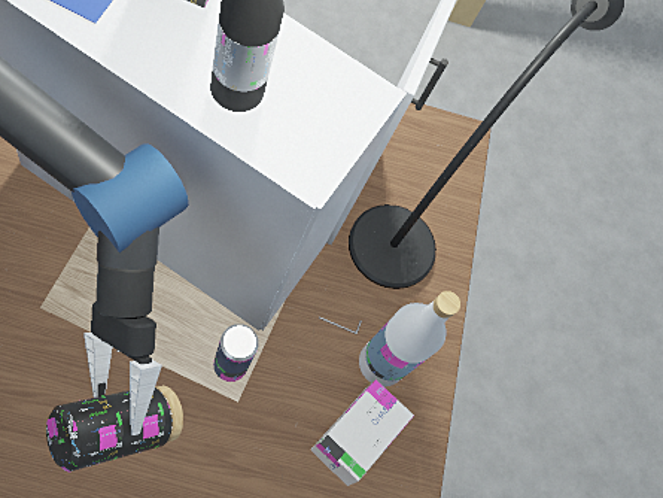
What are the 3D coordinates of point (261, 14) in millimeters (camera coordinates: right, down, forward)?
(-64, -212, 715)

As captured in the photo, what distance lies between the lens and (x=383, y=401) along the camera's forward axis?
45.72 inches

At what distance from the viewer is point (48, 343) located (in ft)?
3.785

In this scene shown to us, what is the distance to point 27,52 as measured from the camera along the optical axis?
3.007 ft

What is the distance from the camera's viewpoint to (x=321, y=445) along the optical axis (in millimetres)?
1118

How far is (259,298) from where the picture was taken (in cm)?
112.0

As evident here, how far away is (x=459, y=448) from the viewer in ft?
6.664

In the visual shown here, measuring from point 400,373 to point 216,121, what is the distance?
0.503m

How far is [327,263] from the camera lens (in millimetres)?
1301

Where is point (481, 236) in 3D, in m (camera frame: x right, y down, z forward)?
(0.428, -0.036, 2.283)

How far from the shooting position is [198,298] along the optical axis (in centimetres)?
123.0

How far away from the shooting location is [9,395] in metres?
1.114

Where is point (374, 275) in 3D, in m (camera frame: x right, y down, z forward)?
(0.070, 0.043, 1.291)

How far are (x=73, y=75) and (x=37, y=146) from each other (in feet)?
0.477
